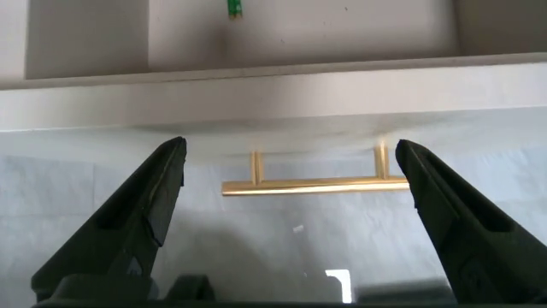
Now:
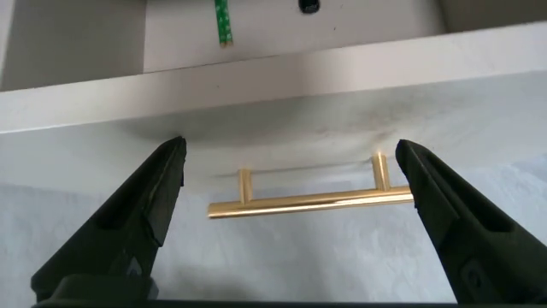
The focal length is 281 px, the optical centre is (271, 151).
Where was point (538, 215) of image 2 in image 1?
[504, 176]
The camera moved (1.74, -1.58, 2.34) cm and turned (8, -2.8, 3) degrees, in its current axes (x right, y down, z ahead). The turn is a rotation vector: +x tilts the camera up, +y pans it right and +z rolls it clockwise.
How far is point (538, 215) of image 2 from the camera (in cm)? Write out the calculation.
Match in image 1: (504, 176)
Lens distortion: small
Corrected for the turn = (504, 176) rotated by (-8, 2.8, -3) degrees = (535, 205)
Shift in y = 205 - 215 = -10 px
Pixels from centre = 205 - 151 = 54 px
Depth = (focal length · move down - pixels from centre · move ahead) / shift = (281 · (-1.58) - 54 · 2.34) / (-10) = (-443.98 - 126.36) / (-10) = -570.34 / (-10) = 57.0 cm
